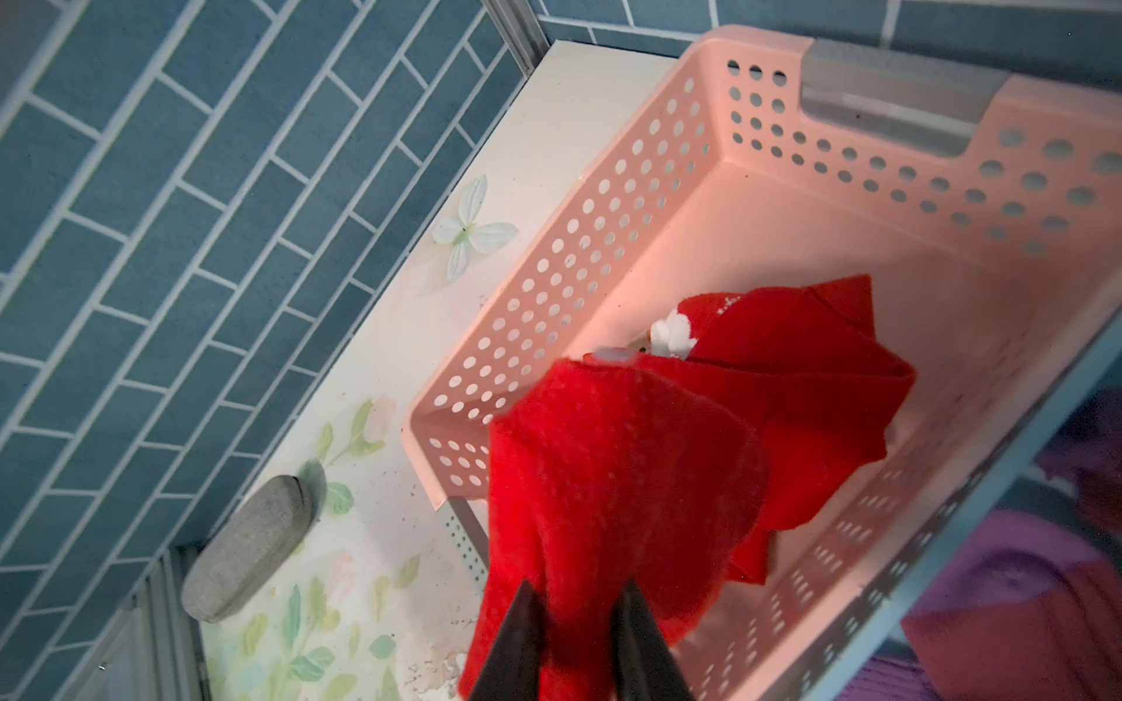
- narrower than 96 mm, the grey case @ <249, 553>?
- Yep
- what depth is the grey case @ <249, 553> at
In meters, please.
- Maybe 0.362 m.
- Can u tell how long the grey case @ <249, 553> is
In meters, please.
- around 0.159 m
